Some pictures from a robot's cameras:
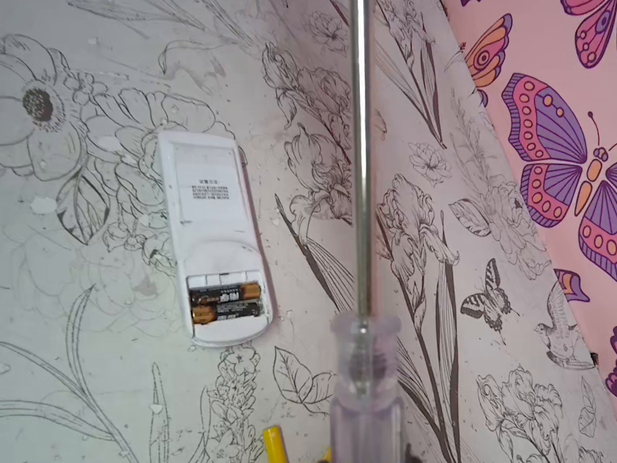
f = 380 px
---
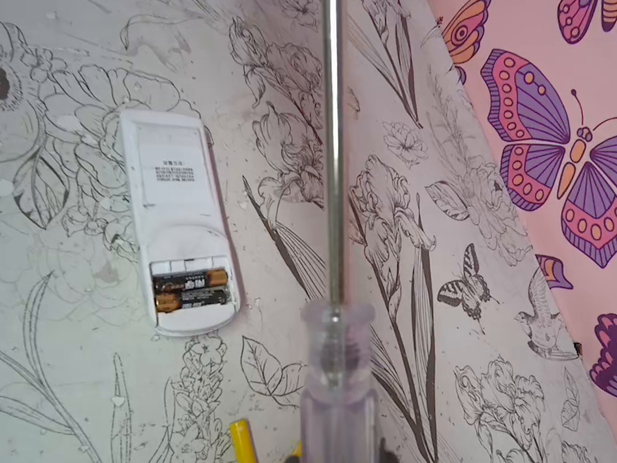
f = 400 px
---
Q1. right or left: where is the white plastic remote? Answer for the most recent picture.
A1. Left.

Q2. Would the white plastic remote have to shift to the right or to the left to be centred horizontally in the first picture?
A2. Right.

